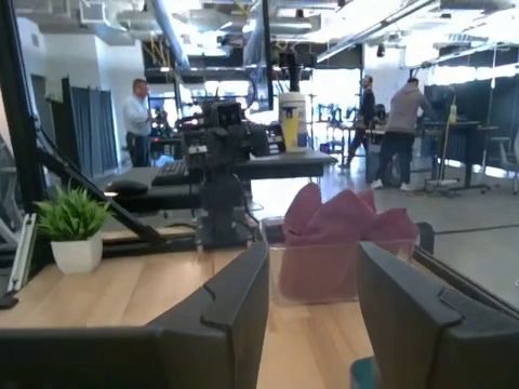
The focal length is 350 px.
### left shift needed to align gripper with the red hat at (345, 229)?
no

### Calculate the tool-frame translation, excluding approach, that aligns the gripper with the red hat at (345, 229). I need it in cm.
right by 8.0 cm, then down by 17.2 cm

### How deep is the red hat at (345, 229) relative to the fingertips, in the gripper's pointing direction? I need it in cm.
about 37.1 cm

